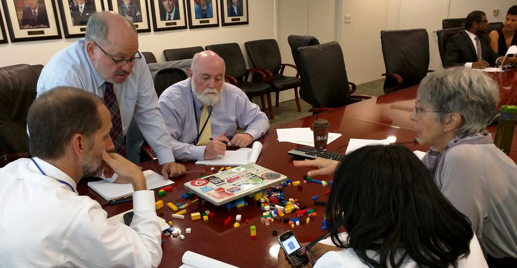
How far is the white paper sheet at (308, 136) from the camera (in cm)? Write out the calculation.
Endpoints: (276, 130), (336, 139)
Physical size ≈ 36.8 cm
Size in the image = √((336 - 276)² + (139 - 130)²) = 61 px
Focal length ≈ 360 px
Distance = focal length · physical size / size in the image = 360 · 36.8 / 61 = 217.2 cm
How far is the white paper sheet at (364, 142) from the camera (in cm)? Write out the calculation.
Endpoints: (345, 153), (388, 143)
Physical size ≈ 25.0 cm
Size in the image = √((388 - 345)² + (153 - 143)²) = 44 px
Distance = focal length · physical size / size in the image = 360 · 25.0 / 44 = 204.5 cm
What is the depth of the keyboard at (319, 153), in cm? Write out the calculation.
Endpoints: (287, 151), (344, 155)
Physical size ≈ 28.4 cm
Size in the image = √((344 - 287)² + (155 - 151)²) = 57 px
Distance = focal length · physical size / size in the image = 360 · 28.4 / 57 = 179.4 cm
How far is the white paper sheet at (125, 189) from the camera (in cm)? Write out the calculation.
Endpoints: (87, 184), (173, 182)
Physical size ≈ 36.7 cm
Size in the image = √((173 - 87)² + (184 - 182)²) = 86 px
Distance = focal length · physical size / size in the image = 360 · 36.7 / 86 = 153.6 cm
